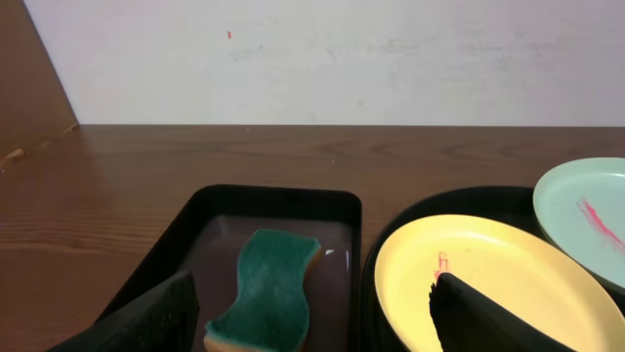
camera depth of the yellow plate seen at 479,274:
29.3 cm.
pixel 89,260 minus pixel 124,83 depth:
-27.1 cm.
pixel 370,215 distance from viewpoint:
38.3 cm.
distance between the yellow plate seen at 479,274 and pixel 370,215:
13.2 cm.
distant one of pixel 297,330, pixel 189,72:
Pixel 189,72.
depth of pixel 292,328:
23.2 cm.
